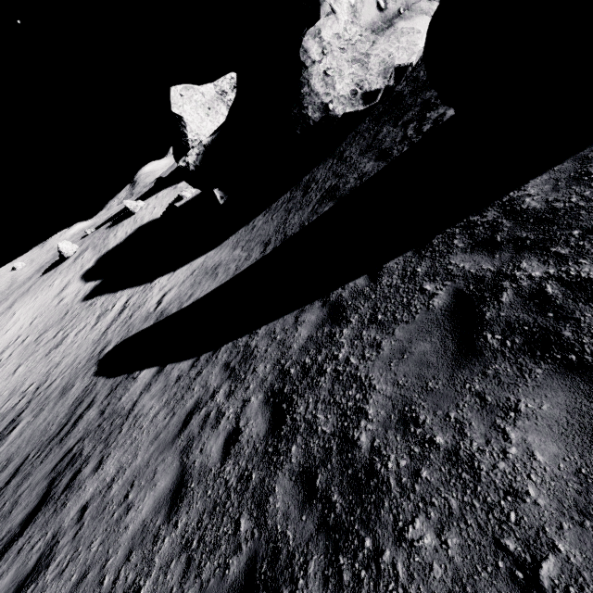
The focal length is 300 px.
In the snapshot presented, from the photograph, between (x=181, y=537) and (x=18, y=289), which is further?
(x=18, y=289)

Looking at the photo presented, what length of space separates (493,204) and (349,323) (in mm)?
3109

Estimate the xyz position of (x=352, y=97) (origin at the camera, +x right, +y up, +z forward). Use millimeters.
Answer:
(2548, 9034, 13477)

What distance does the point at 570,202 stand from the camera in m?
3.91

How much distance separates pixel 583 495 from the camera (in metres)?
2.01

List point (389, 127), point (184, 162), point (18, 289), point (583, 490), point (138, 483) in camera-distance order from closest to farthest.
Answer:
point (583, 490) < point (138, 483) < point (389, 127) < point (184, 162) < point (18, 289)

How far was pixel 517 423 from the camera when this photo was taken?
8.37 feet

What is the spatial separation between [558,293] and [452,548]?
2.69 metres

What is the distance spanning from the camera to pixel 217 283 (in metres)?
13.4

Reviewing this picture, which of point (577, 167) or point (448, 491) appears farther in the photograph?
point (577, 167)

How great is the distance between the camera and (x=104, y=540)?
16.9 feet

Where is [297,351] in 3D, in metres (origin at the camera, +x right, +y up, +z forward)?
(0.03, -1.06, 5.71)

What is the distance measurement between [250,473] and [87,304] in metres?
25.2

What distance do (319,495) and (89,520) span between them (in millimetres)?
5550

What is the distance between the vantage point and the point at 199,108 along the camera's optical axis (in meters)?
30.4

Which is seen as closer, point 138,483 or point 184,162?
point 138,483

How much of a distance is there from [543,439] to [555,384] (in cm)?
53

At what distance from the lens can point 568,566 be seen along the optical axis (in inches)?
72.4

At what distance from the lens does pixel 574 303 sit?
2.98 meters

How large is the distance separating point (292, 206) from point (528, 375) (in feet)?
41.4

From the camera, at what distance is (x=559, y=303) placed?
10.1 feet

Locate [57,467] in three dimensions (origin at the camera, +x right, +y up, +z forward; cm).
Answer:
(-705, -505, 877)

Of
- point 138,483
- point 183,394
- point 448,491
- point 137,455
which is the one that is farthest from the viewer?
point 183,394
